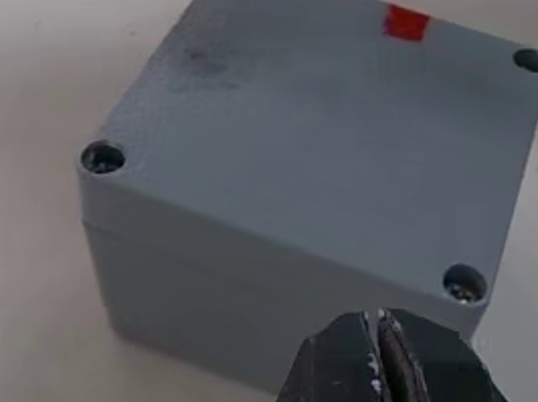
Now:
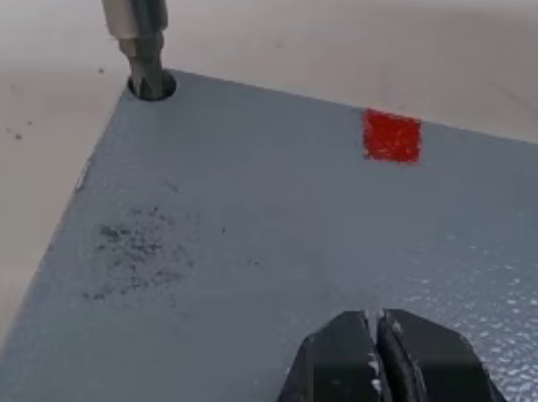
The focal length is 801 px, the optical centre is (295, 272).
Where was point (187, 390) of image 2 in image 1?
[230, 152]
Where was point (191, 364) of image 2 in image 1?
[236, 138]
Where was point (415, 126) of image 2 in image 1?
[425, 19]
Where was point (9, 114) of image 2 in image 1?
[128, 14]
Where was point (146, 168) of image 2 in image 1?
[225, 20]
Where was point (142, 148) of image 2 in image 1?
[224, 7]
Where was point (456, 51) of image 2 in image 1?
[500, 9]
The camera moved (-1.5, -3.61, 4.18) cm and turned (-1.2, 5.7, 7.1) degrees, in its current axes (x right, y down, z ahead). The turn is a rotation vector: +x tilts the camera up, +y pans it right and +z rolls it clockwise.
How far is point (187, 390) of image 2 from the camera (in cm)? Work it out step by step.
Match in image 1: (230, 152)
Lens distortion: small
Corrected for the turn = (230, 152) rotated by (1.2, -5.7, -7.1) degrees = (133, 147)
Parallax in y = 147 - 390 = -243 px
Pixels from centre = 147 - 272 = -125 px
Depth = (focal length * move down - pixels from centre * move ahead) / parallax = (801 * (-3.61) - (-125) * 4.18) / (-243) = (-2891.61 - (-522.5)) / (-243) = -2369.11 / (-243) = 9.7 cm
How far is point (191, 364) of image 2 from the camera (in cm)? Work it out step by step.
Match in image 1: (236, 138)
Lens distortion: small
Corrected for the turn = (236, 138) rotated by (1.2, -5.7, -7.1) degrees = (137, 132)
Parallax in y = 132 - 364 = -232 px
Pixels from centre = 132 - 272 = -140 px
Depth = (focal length * move down - pixels from centre * move ahead) / parallax = (801 * (-3.61) - (-140) * 4.18) / (-232) = (-2891.61 - (-585.2)) / (-232) = -2306.41 / (-232) = 9.9 cm
